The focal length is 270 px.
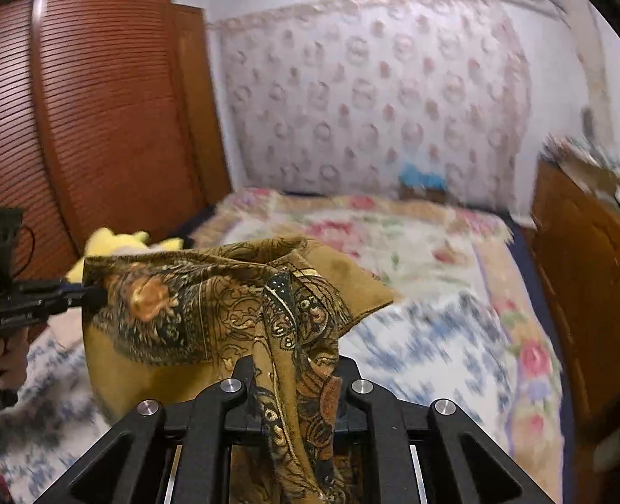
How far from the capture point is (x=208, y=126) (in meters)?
1.846

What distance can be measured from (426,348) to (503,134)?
184.1 centimetres

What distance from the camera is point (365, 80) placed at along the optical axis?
5.198ft

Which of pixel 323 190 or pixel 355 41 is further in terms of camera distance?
pixel 323 190

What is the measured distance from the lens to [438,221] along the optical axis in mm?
1101

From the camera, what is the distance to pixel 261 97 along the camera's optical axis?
1.883 meters

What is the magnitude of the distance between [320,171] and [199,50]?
4.582 ft

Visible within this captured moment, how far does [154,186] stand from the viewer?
1066 millimetres

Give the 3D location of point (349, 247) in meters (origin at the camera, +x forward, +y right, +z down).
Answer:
(1.007, 0.148, -0.018)

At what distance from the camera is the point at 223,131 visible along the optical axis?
208.5cm

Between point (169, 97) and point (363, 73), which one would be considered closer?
point (169, 97)

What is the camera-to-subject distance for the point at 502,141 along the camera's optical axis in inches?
54.85

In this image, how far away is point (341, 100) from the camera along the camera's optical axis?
5.634ft

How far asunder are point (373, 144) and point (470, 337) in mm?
1789

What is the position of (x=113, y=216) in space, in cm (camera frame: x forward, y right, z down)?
(88.8, -78.6, -15.4)

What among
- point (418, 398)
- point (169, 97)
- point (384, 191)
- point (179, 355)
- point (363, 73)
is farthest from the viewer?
point (384, 191)

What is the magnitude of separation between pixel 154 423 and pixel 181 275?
10.7cm

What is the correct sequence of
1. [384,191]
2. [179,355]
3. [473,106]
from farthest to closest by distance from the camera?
1. [384,191]
2. [473,106]
3. [179,355]

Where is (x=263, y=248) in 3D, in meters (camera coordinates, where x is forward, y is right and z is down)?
(0.135, -0.023, -0.002)

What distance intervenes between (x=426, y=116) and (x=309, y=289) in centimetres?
190.6

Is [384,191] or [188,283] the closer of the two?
[188,283]

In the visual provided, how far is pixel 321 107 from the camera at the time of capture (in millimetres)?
1795

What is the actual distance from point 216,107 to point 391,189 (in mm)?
1524
